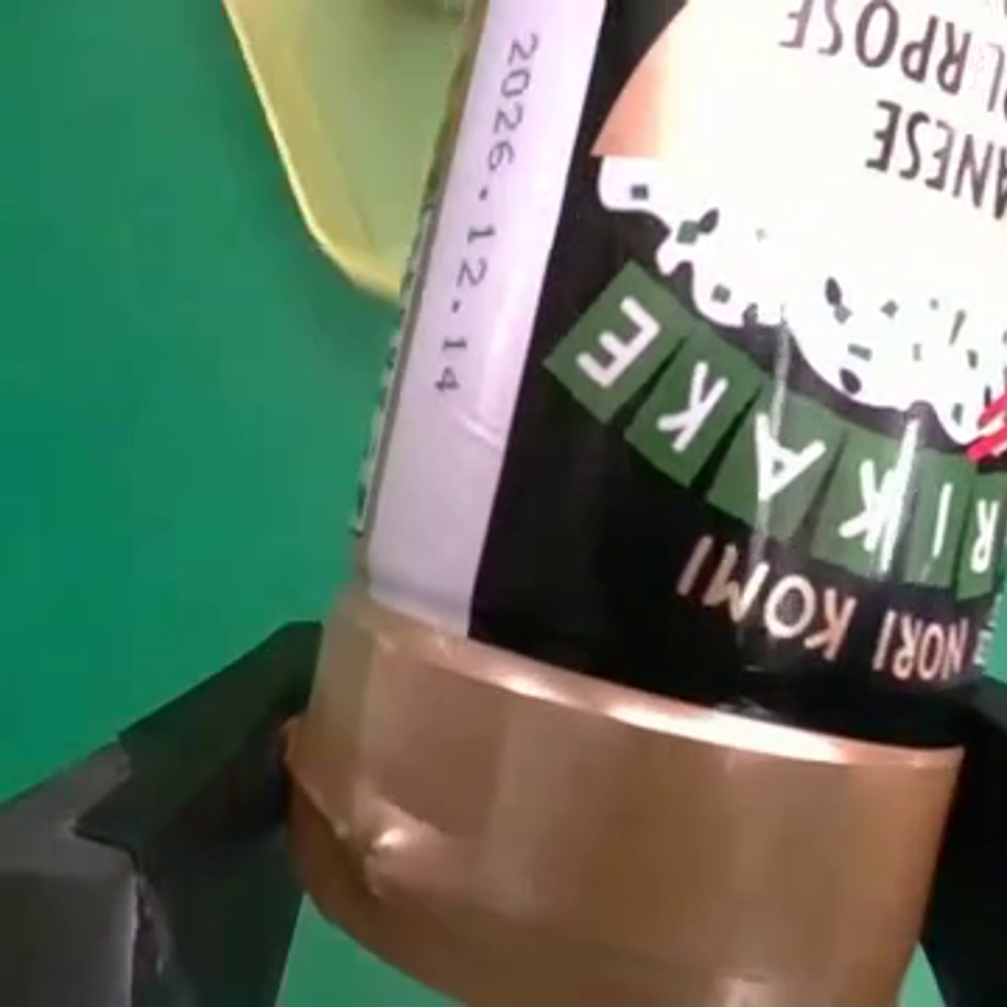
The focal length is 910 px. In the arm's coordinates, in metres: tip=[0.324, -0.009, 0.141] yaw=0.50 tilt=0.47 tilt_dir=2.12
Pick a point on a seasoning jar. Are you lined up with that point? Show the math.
Seasoning jar: pixel (770, 334)
Going straight down, the gripper lands at: (590, 662)
Gap right in the picture: about 0.010 m
Gap up in the picture: about 0.025 m
Picture right, in the arm's axes = (cos(yaw), sin(yaw)) = (cos(0.50), sin(0.50)) = (0.878, 0.479)
Picture up, in the arm's axes = (-sin(yaw), cos(yaw)) = (-0.479, 0.878)
Move = gap right * picture right + gap up * picture up = 0.010 * (0.878, 0.479) + 0.025 * (-0.479, 0.878) = (-0.003, 0.027) m
New position = tip + move = (0.324, -0.009) + (-0.003, 0.027) = (0.321, 0.018) m
Distance to move = sqrt((-0.003)^2 + 0.027^2) = 0.027 m
Lined up (within 0.02 m)? 0.027 >= 0.02, so no
